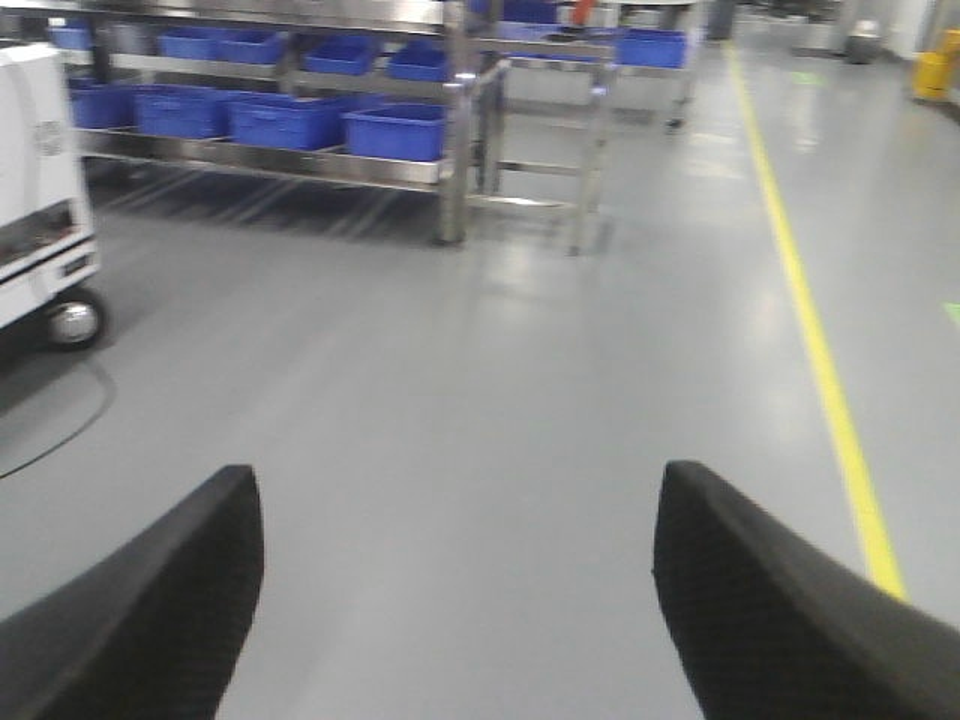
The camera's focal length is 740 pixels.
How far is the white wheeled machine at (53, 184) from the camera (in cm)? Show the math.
Physical span ≈ 78.3 cm
Endpoints: (53, 347), (54, 48)
Span in the image = sqrt((54 - 53)^2 + (347 - 48)^2) = 299 px
Depth = focal length * physical span / span in the image = 740 * 78.3 / 299 = 193.8 cm
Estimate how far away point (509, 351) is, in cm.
216.6
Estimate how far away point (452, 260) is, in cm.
274.8
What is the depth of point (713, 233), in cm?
308.3
